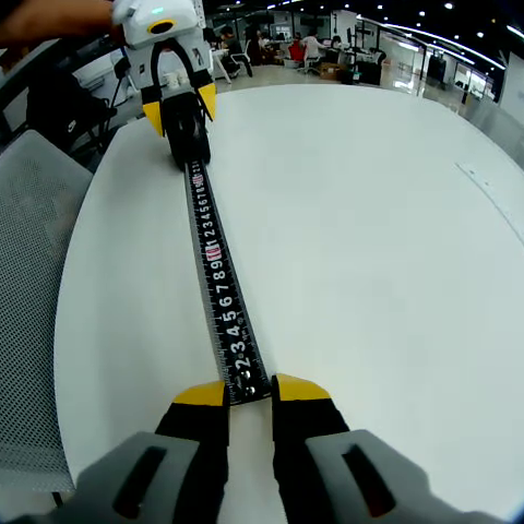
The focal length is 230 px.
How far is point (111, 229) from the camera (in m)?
0.214
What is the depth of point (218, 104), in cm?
39.9
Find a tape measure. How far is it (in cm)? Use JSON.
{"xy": [241, 368], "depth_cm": 11.8}
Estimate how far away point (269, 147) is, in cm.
26.4
